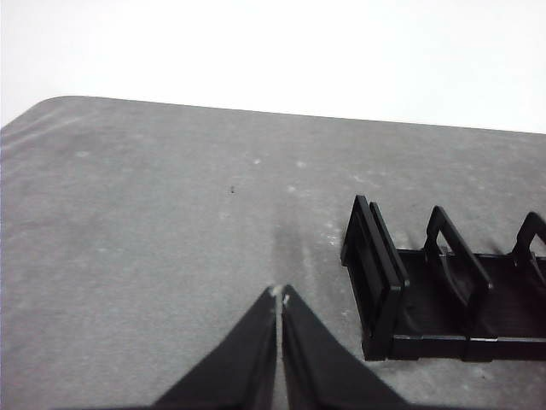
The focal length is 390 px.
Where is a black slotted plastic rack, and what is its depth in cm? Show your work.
Position in the image: (431, 302)
Opposite edges: (443, 356), (444, 210)
Apparent size = sqrt((444 - 443)**2 + (356 - 210)**2) = 146 px
Physical size ~ 12.1 cm
Depth = focal length * physical size / apparent size = 390 * 12.1 / 146 = 32.3 cm
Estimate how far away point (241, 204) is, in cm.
46.0
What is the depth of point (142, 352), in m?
0.29
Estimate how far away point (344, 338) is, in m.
0.31
